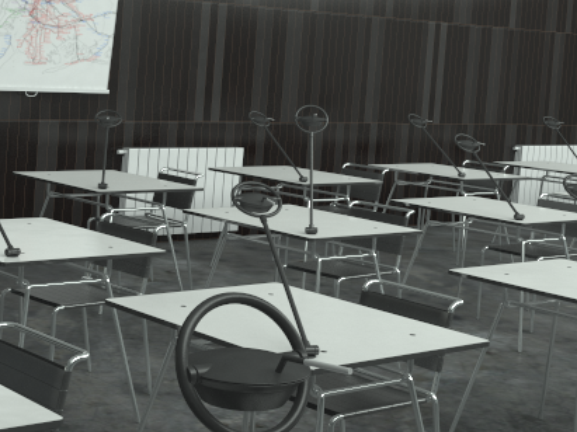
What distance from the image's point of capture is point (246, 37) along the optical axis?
9227 millimetres

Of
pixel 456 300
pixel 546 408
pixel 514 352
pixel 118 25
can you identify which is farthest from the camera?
pixel 118 25

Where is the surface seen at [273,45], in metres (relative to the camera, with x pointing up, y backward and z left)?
(1.30, -9.42, 0.12)

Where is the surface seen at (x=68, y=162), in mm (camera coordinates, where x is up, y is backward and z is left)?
(363, -8344, 1490)

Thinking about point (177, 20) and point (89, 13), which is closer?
point (89, 13)

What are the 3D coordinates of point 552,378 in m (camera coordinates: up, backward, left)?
(-0.74, -5.91, -1.21)

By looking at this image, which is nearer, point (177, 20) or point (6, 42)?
point (6, 42)

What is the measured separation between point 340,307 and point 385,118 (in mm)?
6624

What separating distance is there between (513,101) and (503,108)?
15cm

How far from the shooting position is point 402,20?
10330 millimetres

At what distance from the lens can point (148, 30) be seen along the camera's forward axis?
8613 mm

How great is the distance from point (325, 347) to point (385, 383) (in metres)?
0.26

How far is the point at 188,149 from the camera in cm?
892

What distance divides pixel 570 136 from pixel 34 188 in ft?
19.4

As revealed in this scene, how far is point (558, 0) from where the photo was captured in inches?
461

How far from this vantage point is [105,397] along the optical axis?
5.05m

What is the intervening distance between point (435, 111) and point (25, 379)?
8119 millimetres

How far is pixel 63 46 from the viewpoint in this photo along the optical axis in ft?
26.5

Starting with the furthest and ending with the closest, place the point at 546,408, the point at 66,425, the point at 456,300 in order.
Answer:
the point at 546,408 > the point at 66,425 > the point at 456,300

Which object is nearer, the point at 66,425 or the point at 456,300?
the point at 456,300

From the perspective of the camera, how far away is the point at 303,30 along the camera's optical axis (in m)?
9.60

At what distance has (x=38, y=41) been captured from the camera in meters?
7.92

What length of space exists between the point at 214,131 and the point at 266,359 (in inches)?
318
